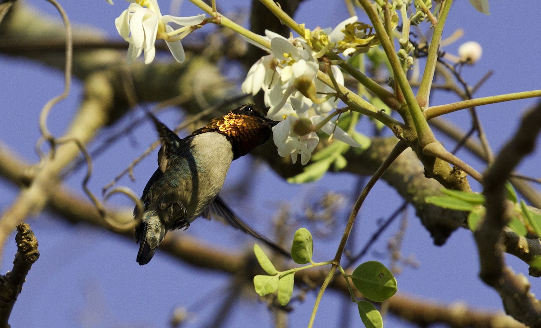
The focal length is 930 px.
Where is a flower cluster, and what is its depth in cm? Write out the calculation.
Position in the image: (300, 88)
Edge pixels: (292, 161), (314, 30)
Span in pixels = √((314 − 292)² + (161 − 30)²) = 133 px
Physical span ≈ 3.3 cm
Distance = focal length × physical span ÷ span in pixels = 930 × 3.3 ÷ 133 = 23.1 cm
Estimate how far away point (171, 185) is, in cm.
31.3
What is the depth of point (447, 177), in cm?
22.7
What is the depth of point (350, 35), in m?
0.223
